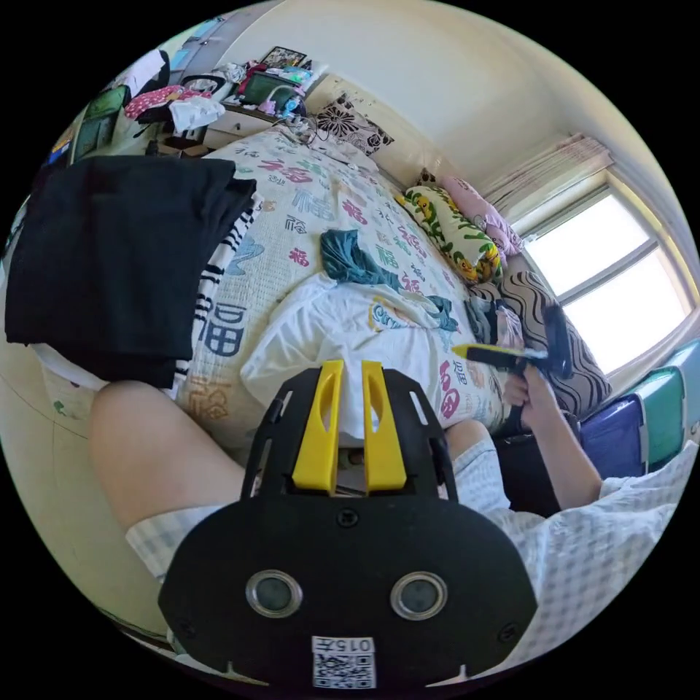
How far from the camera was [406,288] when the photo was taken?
2.650ft

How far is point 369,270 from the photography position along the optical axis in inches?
25.97

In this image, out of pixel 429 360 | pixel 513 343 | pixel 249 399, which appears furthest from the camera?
pixel 513 343

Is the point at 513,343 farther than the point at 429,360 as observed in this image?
Yes

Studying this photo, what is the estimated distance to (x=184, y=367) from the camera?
0.848 feet

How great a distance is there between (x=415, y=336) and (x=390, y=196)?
1.431 m

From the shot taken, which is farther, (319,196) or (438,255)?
(438,255)

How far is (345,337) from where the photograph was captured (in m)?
0.497

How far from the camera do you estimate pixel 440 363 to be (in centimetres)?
71.9

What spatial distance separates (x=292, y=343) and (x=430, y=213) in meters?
1.771

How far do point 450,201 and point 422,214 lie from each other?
0.374 metres

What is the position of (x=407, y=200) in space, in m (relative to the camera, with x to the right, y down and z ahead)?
(0.453, -1.355, 1.439)

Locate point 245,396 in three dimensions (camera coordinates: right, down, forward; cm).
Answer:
(-20.1, 7.3, 34.0)

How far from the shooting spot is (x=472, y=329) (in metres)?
1.197

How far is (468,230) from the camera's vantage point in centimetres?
130.9

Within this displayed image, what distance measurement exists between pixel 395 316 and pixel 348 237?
32.2 centimetres

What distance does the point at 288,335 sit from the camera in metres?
0.407

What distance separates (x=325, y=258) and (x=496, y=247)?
1.554 meters

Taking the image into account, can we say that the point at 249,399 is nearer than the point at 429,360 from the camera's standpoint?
Yes

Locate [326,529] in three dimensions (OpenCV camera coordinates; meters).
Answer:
(-0.008, 0.046, 0.043)

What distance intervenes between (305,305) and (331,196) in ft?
2.293

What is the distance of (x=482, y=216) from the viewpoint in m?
1.262

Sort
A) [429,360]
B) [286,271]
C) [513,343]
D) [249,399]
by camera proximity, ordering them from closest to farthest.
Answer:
1. [249,399]
2. [286,271]
3. [429,360]
4. [513,343]
